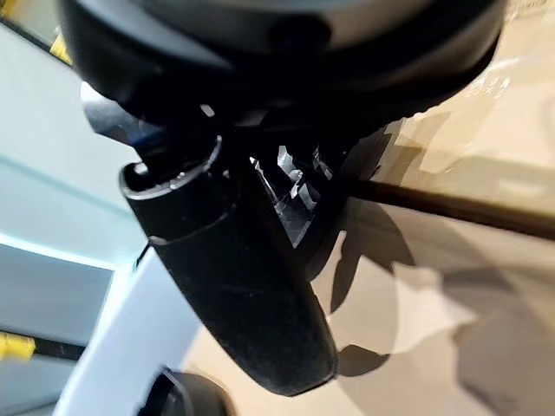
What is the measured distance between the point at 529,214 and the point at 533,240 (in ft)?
0.034

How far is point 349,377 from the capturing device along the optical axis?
11.2 centimetres

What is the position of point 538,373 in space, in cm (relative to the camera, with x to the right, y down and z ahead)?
(7.8, 4.7, 7.6)

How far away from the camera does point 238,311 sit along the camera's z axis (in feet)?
0.218

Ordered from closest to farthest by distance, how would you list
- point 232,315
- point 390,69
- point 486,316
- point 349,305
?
point 390,69 → point 232,315 → point 486,316 → point 349,305

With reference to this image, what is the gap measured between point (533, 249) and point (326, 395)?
0.099 meters

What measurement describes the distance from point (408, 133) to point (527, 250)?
0.087 m

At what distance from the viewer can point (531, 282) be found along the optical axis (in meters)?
0.088

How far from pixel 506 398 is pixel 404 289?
0.045 meters

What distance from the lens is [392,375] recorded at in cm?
10.1

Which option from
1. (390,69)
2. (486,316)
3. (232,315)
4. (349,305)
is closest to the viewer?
(390,69)

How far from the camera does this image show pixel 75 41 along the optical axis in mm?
44

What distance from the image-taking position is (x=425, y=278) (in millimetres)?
110

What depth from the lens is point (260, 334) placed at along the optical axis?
7.1cm

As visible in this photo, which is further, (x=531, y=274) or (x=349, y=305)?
(x=349, y=305)

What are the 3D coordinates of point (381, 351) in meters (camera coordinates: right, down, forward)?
(0.043, 0.056, 0.108)

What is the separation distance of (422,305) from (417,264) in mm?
18

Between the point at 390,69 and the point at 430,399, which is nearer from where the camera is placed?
the point at 390,69

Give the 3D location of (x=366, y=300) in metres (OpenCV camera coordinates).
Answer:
(0.042, 0.039, 0.122)

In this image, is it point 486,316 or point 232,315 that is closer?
point 232,315

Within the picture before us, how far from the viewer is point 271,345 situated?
0.073 m

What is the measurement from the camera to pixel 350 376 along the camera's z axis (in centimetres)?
11.1
